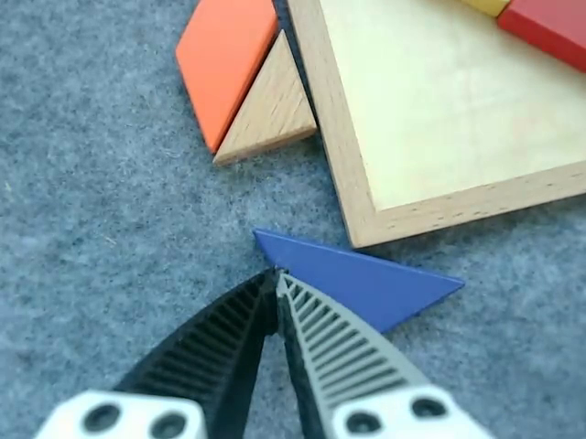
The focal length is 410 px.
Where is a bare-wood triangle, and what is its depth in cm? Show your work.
Position in the image: (270, 104)
Edge pixels: (246, 95), (315, 131)
Span in the image = sqrt((315 - 246)^2 + (131 - 95)^2) = 78 px
Physical span: about 2.4 cm
Distance = focal length * physical span / span in the image = 410 * 2.4 / 78 = 12.6 cm
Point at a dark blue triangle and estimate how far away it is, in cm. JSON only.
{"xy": [367, 283], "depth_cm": 12.1}
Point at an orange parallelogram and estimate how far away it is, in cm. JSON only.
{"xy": [223, 64], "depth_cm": 12.9}
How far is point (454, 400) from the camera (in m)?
0.126
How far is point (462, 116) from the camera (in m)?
0.131
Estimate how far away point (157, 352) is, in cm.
9.1
